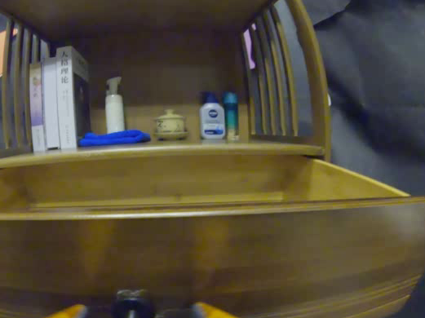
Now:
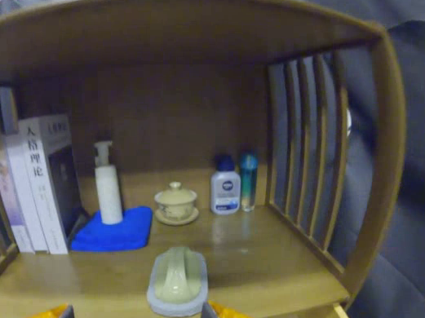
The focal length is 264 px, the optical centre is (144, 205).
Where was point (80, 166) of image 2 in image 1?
[93, 99]
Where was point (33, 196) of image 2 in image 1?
[56, 98]
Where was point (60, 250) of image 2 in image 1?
[70, 144]
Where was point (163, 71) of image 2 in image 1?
[162, 35]
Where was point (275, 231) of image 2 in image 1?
[252, 141]
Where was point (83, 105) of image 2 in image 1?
[102, 56]
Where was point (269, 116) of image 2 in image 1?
[243, 65]
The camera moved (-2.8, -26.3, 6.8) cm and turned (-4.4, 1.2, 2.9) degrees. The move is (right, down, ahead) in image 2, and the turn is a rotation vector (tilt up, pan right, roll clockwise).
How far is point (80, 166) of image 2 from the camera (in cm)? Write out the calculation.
In image 1: (93, 99)
Lens distortion: too large to triangulate
Depth by eye ≈ 53.1 cm
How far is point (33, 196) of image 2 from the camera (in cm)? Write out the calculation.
In image 1: (56, 98)
Lens distortion: too large to triangulate
Depth by eye ≈ 39.7 cm
